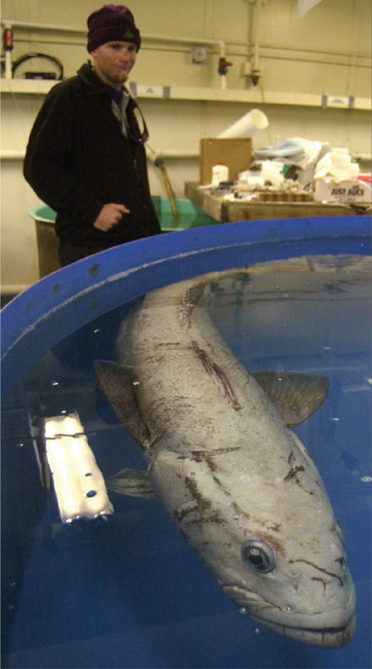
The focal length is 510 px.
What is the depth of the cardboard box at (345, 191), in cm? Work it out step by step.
Endpoints: (313, 191), (371, 192)
Actual size ≈ 28.6 cm
Size in the image = √((371 − 313)² + (192 − 191)²) = 58 px
Distance = focal length × actual size ÷ size in the image = 510 × 28.6 ÷ 58 = 251.5 cm
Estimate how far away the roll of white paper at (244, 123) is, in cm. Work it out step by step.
Endpoints: (221, 138), (259, 109)
Actual size ≈ 30.3 cm
Size in the image = √((259 − 221)² + (138 − 109)²) = 48 px
Distance = focal length × actual size ÷ size in the image = 510 × 30.3 ÷ 48 = 321.9 cm
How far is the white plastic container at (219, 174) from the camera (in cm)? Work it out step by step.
Endpoints: (217, 164), (217, 186)
Actual size ≈ 13.4 cm
Size in the image = 186 − 164 = 22 px
Distance = focal length × actual size ÷ size in the image = 510 × 13.4 ÷ 22 = 310.6 cm
